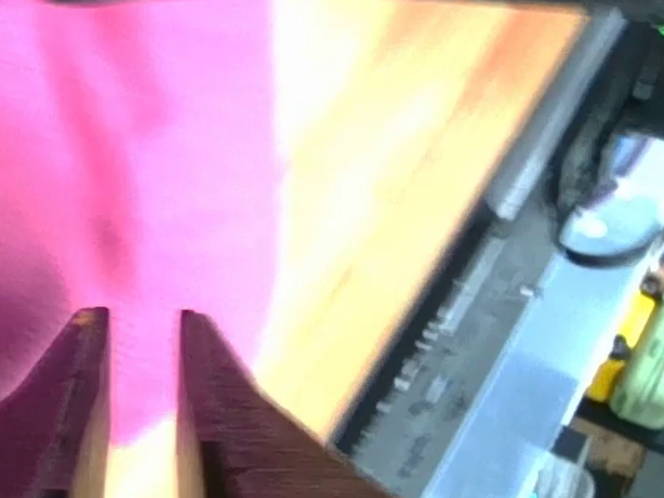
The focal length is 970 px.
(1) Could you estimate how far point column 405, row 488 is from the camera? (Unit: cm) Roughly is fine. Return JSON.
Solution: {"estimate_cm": 43}
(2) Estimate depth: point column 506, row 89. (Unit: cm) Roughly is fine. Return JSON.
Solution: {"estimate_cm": 36}
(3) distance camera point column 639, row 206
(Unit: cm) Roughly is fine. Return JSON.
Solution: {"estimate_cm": 57}
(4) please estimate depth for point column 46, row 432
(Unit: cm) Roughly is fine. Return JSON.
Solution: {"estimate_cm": 9}
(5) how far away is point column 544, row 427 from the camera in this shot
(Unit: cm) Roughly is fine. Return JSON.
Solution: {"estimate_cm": 80}
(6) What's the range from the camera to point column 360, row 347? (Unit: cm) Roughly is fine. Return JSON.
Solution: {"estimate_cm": 32}
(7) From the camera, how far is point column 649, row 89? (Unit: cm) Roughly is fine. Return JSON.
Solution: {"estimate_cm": 50}
